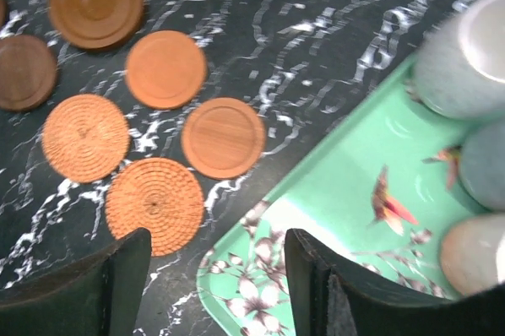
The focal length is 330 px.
**Question:** In a straight line, how far is the green tray located at (344, 185) from the fingertips? Give it in cm. No need to be exact.
**Answer:** 24 cm

